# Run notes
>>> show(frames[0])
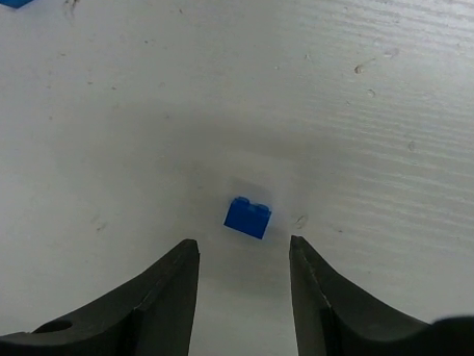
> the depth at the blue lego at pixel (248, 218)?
15.7cm.
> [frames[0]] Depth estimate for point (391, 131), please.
14.6cm.
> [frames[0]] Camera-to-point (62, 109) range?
17.0cm.
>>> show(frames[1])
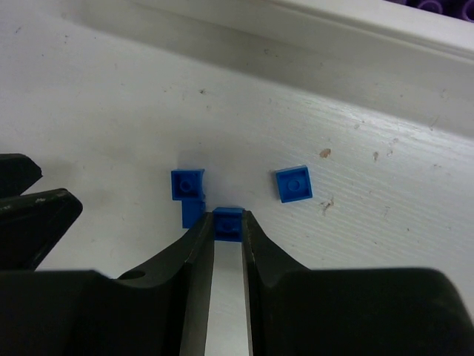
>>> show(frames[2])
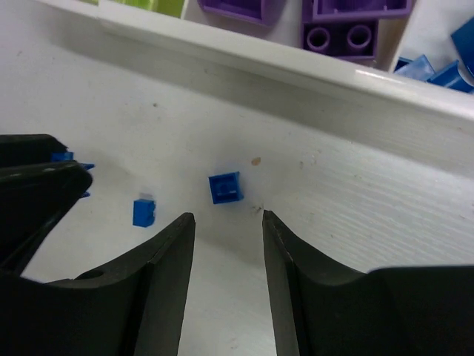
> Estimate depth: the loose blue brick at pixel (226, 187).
16.1cm.
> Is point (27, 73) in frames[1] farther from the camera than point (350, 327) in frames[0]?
Yes.
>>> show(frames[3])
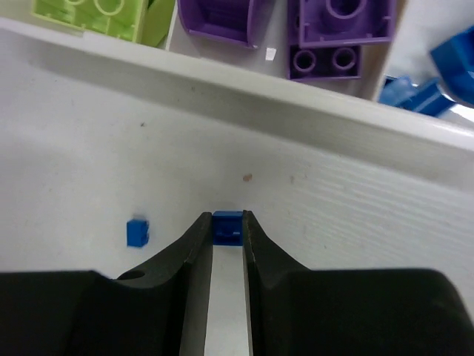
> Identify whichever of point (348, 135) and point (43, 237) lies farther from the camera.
Point (43, 237).
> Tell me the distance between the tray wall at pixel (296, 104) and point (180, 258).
6.0cm.
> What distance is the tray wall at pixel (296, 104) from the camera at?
9.4cm.
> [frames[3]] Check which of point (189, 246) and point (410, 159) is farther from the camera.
Point (410, 159).
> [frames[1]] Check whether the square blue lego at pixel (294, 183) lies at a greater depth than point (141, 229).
No.
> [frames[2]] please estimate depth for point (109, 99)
18.3cm.
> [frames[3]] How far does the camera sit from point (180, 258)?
8.7cm.
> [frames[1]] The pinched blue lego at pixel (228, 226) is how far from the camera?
15.0cm.
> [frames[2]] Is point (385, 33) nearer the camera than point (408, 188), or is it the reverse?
Point (385, 33).
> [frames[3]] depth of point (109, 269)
19.3cm.
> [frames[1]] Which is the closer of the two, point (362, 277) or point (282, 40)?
Point (362, 277).
